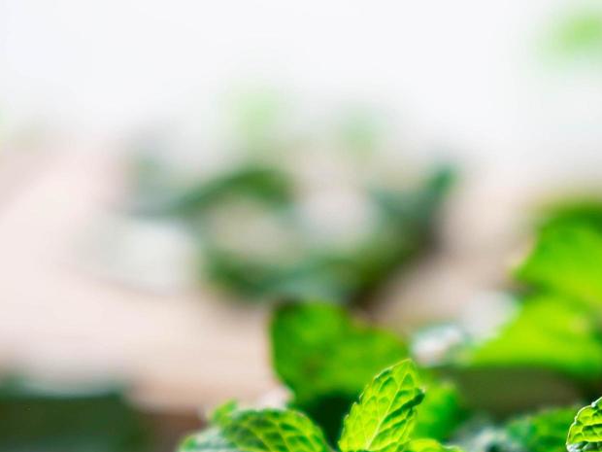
Compute the depth of the blurred leaf seen at (328, 350) in camera coordinates. Tell me briefly.
Approximately 312 mm.
